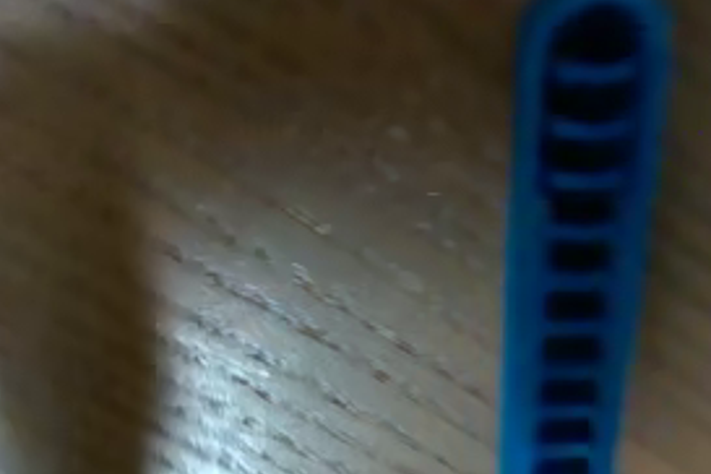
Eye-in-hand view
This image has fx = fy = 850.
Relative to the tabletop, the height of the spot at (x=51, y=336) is 0.00m.
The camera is 0.07m above the tabletop.
